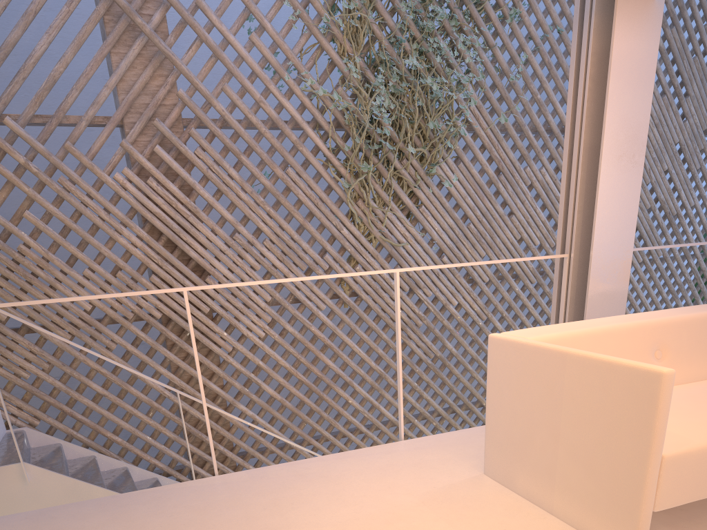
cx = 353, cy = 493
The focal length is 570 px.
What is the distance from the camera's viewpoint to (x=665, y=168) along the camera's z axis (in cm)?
369

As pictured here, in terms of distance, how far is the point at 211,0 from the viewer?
348cm

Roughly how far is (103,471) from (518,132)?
9.73 ft

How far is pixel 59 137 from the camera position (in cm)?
346

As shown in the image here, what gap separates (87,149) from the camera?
3.53 metres

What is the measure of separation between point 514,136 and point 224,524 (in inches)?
117

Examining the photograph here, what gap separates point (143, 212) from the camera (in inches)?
95.9

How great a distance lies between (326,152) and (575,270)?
62.2 inches

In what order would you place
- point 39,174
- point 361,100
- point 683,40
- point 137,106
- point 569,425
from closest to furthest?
point 569,425, point 39,174, point 137,106, point 361,100, point 683,40

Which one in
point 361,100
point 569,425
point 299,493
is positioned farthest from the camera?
point 361,100

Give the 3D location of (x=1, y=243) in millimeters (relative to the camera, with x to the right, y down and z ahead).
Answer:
(-1394, -989, 2251)

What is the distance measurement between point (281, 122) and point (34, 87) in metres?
1.87

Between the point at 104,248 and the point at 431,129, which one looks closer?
the point at 104,248

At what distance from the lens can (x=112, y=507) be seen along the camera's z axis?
1.40m

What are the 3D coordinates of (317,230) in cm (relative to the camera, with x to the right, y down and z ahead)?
(-18, -132, 286)

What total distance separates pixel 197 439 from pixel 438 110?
212 centimetres

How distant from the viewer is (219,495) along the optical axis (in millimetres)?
1427

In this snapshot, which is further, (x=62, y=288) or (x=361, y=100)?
(x=361, y=100)

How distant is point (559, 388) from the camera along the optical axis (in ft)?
3.67

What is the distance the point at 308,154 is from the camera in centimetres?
266

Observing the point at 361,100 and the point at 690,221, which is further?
the point at 690,221

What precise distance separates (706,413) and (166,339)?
235cm

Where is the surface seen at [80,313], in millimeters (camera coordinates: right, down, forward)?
(-1179, -776, 2453)
